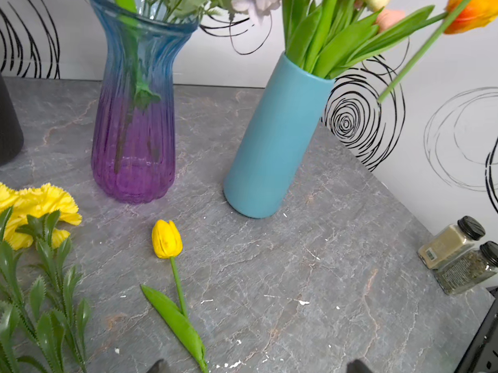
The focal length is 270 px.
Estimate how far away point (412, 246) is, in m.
0.557
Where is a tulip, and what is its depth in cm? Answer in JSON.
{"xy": [483, 10], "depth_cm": 24.1}
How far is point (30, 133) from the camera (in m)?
0.389
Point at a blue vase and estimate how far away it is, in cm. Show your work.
Location: (282, 125)
Edges: (243, 214), (306, 72)
Size in the image = sqrt((306 - 243)**2 + (214 - 72)**2) = 155 px
Real size ~ 20.7 cm
Depth = focal length * real size / size in the image = 270 * 20.7 / 155 = 36.1 cm
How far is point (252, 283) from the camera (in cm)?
36.8
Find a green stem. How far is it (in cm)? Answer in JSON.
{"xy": [456, 11], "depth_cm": 24.3}
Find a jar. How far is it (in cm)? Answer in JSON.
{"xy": [456, 238], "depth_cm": 48.3}
